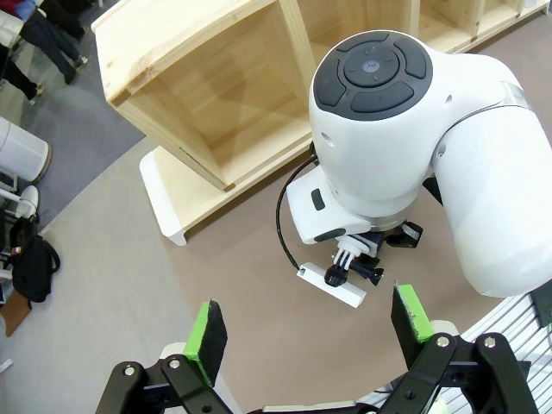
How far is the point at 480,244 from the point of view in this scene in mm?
149

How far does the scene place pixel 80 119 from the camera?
2031 mm

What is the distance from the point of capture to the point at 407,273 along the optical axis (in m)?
0.463

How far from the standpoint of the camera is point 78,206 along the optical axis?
1795 millimetres

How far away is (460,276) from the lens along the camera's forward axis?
43.6 cm

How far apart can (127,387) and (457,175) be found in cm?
19.3

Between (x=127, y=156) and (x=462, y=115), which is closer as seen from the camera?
(x=462, y=115)

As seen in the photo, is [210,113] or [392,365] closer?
[392,365]

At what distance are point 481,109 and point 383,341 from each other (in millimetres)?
400

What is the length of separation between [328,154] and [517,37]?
2.411 feet

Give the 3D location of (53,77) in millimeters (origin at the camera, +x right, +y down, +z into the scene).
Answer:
(-2336, -1409, 2462)

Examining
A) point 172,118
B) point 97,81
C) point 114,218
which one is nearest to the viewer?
point 172,118

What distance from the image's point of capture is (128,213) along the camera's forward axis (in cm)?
164.6

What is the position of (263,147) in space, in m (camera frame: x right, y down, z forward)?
(-0.021, -0.107, 0.511)

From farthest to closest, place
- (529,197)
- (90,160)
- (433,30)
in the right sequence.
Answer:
1. (90,160)
2. (433,30)
3. (529,197)

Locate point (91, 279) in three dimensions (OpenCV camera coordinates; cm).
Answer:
(-110.1, 40.3, 161.8)

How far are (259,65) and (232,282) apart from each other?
402mm

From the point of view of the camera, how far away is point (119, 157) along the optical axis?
1775mm

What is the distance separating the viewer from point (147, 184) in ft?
1.888

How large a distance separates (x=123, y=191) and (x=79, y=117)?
953mm

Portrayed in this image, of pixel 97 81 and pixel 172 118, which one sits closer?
pixel 172 118

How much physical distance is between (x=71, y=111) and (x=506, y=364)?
9.351 feet

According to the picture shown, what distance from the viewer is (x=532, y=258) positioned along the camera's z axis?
4.88 inches
